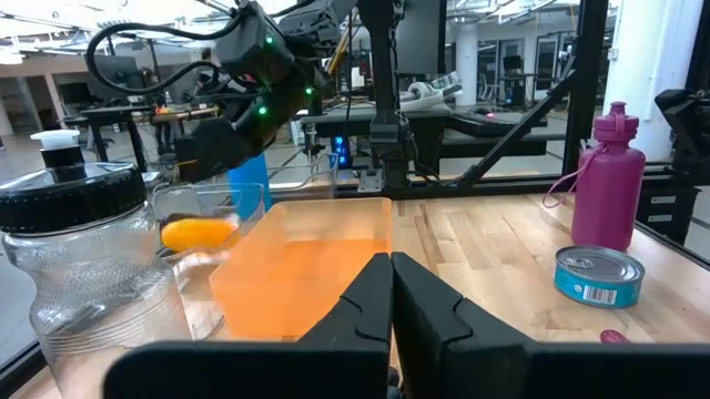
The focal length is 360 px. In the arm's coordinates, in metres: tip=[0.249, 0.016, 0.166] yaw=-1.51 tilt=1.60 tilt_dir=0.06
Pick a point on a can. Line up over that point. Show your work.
Can: at (600, 275)
Where the gripper would land: below the image
Offset right in the image ~ 0.237 m
Offset up in the image ~ 0.239 m
Image right, in the arm's axes = (cos(yaw), sin(yaw)) = (cos(-1.51), sin(-1.51)) = (0.061, -0.998)
Image up, in the arm's axes = (-sin(yaw), cos(yaw)) = (0.998, 0.061)
Move = offset right * image right + offset up * image up = 0.237 * (0.061, -0.998) + 0.239 * (0.998, 0.061) = (0.253, -0.222) m
Goal = tip + move = (0.249, 0.016) + (0.253, -0.222) = (0.502, -0.206) m
Length of the move = sqrt(0.253**2 + (-0.222)**2) = 0.337 m
Lined up already (within 0.02 m)? 0.337 >= 0.02, so no
